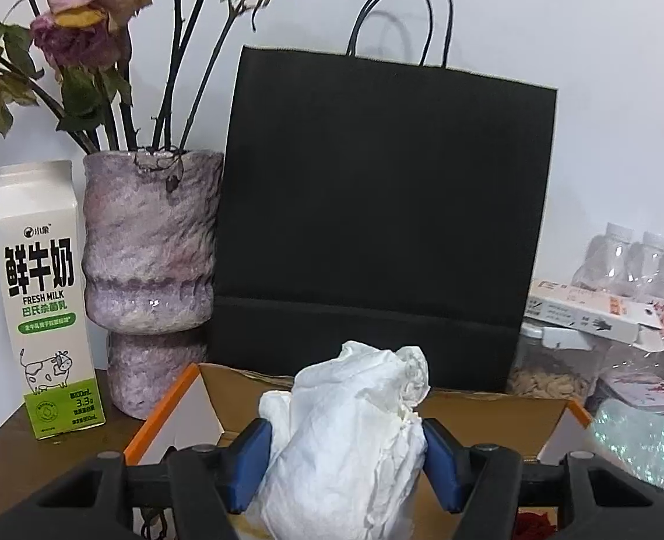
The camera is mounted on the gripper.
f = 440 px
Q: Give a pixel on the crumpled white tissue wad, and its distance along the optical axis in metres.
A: (349, 446), 0.120 m
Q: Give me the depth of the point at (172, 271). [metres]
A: 0.326 m
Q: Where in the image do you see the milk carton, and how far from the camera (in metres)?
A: (49, 301), 0.295 m
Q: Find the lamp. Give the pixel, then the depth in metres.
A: lamp not found
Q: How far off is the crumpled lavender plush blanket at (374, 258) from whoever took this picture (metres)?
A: not in this picture
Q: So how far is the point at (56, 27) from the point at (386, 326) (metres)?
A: 0.324 m
